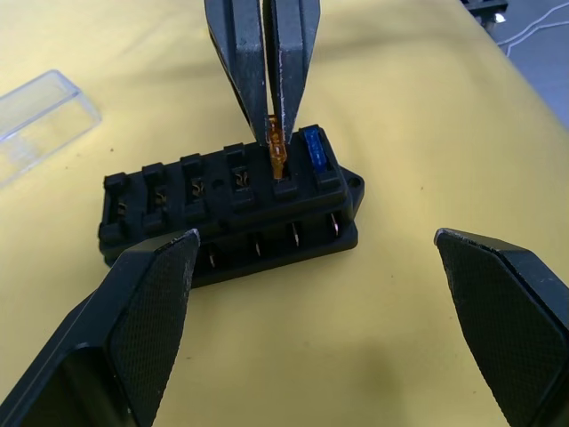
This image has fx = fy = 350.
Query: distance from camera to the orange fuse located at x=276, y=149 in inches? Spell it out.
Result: Five inches
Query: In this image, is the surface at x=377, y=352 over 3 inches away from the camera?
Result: Yes
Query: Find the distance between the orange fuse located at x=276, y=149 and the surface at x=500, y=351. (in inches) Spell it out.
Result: Three inches
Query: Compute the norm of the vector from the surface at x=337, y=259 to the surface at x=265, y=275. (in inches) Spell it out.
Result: One inch
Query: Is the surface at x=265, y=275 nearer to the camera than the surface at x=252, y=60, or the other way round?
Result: The surface at x=252, y=60
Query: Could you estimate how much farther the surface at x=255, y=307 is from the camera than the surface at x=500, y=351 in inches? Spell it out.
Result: Two inches
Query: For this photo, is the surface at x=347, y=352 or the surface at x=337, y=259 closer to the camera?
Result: The surface at x=347, y=352
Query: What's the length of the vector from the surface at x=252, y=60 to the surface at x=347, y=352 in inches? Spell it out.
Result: Four inches
